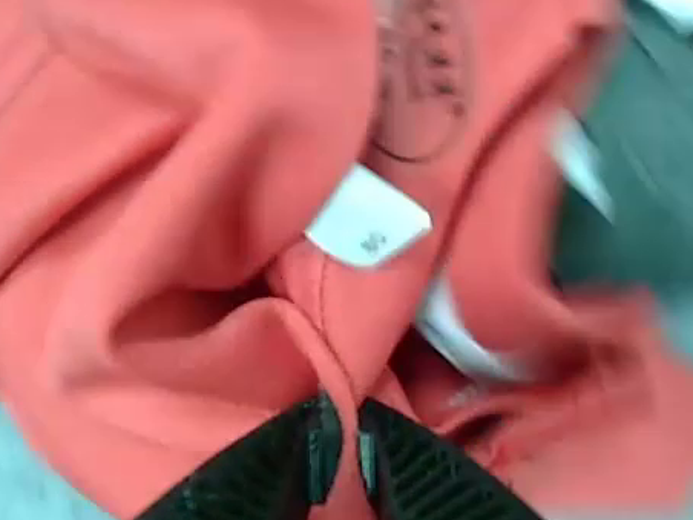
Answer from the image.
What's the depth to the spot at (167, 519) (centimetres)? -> about 9.2 centimetres
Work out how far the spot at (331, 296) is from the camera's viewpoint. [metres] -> about 0.137 metres
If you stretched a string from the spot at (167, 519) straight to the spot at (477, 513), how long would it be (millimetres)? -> about 41 millimetres
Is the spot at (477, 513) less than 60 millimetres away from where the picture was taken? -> no
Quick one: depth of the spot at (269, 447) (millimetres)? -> about 113 millimetres
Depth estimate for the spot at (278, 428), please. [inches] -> about 4.7 inches
